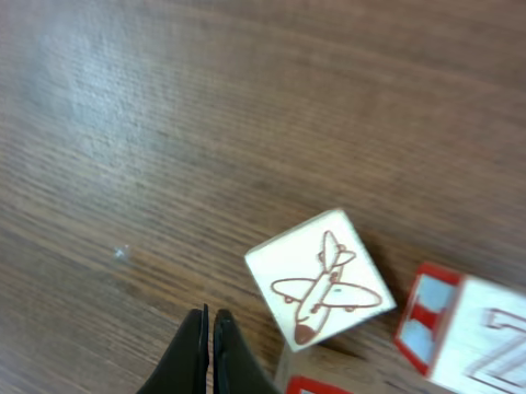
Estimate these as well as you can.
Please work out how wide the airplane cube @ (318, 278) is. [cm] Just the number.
3.0

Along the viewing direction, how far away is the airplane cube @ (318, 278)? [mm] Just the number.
95

